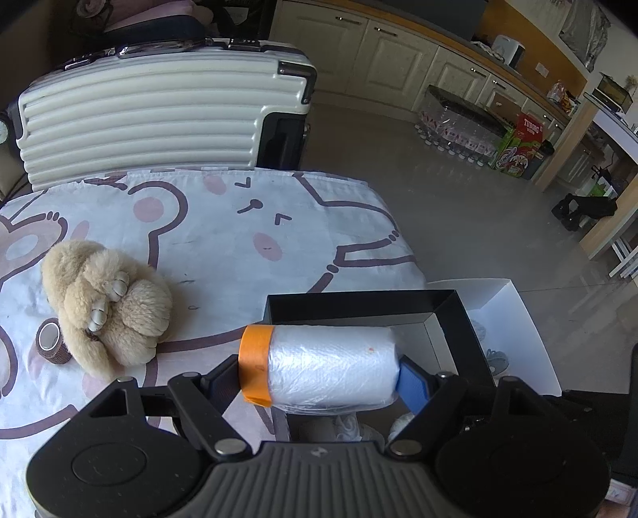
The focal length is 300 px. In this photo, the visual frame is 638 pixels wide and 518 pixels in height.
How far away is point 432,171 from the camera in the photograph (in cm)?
98.8

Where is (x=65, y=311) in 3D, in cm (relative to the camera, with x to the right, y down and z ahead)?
(-22.2, 1.7, 19.2)

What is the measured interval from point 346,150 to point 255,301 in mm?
775

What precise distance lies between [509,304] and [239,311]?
540mm

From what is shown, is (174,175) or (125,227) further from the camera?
(174,175)

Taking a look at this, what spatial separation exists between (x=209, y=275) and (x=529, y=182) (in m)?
1.854

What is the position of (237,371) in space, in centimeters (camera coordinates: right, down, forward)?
(-3.7, 3.7, 13.0)

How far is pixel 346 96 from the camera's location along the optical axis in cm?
108.7

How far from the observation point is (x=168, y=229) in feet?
1.081

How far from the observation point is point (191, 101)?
31.2 centimetres

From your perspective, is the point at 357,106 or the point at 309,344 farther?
the point at 357,106

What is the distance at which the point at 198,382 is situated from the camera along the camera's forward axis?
0.327 ft

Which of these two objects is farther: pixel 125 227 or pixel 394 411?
pixel 125 227

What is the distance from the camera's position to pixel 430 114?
106.0 cm

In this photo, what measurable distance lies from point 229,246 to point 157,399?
27.1cm

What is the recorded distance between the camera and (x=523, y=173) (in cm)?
129.4

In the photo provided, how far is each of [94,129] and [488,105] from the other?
5.457 feet

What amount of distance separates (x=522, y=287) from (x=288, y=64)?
0.828m

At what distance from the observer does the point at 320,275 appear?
13.57 inches

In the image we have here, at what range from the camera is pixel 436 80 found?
1.041 m

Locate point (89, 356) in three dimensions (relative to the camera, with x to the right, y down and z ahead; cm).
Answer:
(-18.7, 5.3, 18.6)

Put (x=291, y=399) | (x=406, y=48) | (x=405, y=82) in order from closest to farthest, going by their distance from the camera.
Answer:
1. (x=291, y=399)
2. (x=406, y=48)
3. (x=405, y=82)

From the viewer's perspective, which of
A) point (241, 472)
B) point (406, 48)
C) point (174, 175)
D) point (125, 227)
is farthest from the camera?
point (406, 48)
